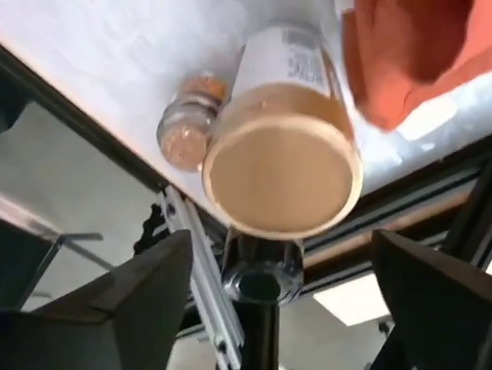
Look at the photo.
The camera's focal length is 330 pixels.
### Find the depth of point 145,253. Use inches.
3.4 in

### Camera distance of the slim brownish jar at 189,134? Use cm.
17.9 cm

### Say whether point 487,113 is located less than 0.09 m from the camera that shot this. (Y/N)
N

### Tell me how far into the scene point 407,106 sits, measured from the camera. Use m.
0.189 m

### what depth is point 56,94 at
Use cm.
23.4 cm

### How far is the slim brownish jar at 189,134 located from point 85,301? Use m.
0.127 m

